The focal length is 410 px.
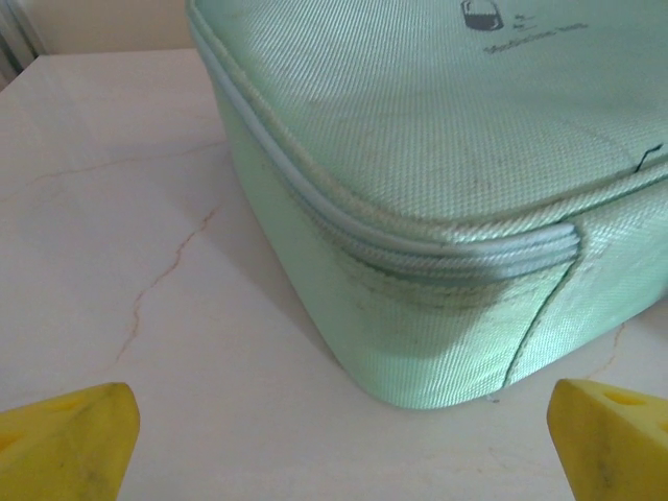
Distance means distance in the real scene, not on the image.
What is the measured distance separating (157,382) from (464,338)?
0.408ft

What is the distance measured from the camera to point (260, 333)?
0.179 metres

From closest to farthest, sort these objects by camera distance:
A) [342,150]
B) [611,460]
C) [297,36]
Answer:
[611,460], [342,150], [297,36]

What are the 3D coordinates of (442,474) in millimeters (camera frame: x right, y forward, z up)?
(37, 139, -77)

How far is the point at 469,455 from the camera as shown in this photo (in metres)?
0.143

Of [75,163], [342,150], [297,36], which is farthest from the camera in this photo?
[75,163]

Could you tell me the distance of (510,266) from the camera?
0.094 meters

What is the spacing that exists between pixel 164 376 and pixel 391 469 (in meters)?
0.097

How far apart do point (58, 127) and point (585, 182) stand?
1.130 feet

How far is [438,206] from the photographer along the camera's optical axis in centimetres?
9.6

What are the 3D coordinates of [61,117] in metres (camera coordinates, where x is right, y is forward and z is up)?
(-0.212, 0.314, 0.101)

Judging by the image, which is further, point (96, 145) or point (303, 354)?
point (96, 145)

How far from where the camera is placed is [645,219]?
0.103m

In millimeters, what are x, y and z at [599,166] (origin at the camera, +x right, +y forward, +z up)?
(68, 104, 21)

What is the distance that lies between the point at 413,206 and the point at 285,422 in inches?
4.01

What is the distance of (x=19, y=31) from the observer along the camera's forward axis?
1.314 ft

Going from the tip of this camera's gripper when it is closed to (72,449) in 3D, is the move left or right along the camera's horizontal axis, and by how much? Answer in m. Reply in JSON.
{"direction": "left", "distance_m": 0.049}

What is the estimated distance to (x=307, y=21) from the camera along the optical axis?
0.590ft

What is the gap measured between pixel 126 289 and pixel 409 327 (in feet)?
0.491

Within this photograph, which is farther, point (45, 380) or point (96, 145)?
point (96, 145)

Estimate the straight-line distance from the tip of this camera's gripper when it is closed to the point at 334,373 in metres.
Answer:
0.074

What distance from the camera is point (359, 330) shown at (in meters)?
0.127

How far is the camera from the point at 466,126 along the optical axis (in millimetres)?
118

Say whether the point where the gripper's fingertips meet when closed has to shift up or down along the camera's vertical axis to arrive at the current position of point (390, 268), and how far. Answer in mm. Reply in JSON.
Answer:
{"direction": "up", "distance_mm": 30}

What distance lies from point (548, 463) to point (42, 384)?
198 millimetres

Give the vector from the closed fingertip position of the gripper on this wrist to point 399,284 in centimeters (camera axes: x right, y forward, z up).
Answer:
(1.4, 0.7, 2.6)

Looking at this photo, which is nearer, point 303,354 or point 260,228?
point 303,354
